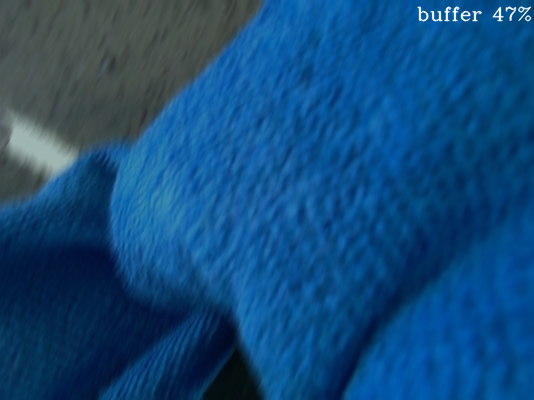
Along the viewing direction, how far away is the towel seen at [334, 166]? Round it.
5 centimetres
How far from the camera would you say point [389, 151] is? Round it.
5 centimetres
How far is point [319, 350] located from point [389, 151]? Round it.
3 centimetres
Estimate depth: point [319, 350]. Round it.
5 centimetres
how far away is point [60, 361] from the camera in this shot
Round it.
7 centimetres
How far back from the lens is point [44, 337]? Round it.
7 centimetres
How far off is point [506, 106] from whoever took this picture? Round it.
5 centimetres
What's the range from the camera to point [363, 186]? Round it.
5 centimetres
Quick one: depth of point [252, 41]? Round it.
6 centimetres
